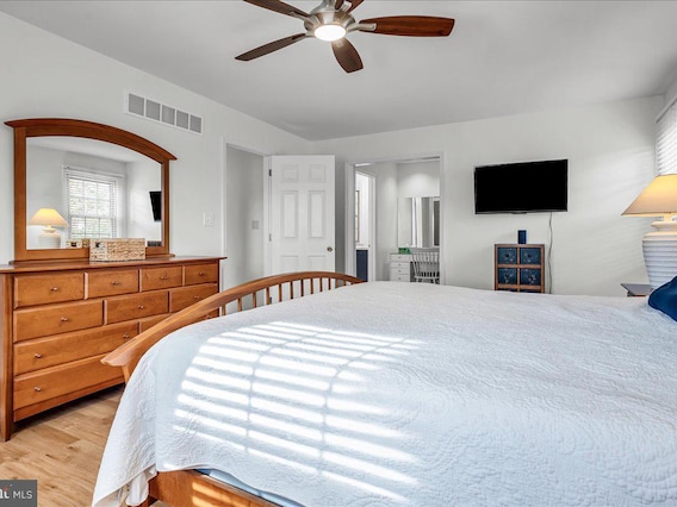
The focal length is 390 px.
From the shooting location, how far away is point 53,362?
220 cm

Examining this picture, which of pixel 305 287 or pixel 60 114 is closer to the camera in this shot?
pixel 60 114

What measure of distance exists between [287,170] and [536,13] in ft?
9.72

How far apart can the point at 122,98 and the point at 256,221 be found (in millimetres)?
2542

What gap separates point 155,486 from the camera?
119 cm

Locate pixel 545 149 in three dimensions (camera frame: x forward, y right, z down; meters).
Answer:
(4.23, 2.22, -1.12)

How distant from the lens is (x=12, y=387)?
204 centimetres

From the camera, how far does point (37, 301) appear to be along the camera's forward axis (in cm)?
211

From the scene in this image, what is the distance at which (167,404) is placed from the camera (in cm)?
111

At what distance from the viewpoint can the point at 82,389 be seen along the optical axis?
237cm

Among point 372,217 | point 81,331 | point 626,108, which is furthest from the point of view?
point 372,217

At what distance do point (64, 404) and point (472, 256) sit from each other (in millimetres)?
4025

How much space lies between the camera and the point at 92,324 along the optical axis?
2383mm

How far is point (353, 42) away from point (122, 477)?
2789mm

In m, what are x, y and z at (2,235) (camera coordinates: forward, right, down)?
(2.36, -2.03, -0.11)

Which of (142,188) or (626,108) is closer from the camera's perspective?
(142,188)

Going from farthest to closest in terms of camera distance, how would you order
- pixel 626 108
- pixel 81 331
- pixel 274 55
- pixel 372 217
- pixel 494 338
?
pixel 372 217
pixel 626 108
pixel 274 55
pixel 81 331
pixel 494 338

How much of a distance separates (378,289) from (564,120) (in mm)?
3256

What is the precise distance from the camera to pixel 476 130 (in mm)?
4518

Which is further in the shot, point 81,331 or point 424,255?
point 424,255

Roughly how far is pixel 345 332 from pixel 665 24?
301 centimetres

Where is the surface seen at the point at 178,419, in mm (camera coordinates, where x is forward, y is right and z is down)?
(1091, -447, 464)

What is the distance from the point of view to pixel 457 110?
13.6 feet
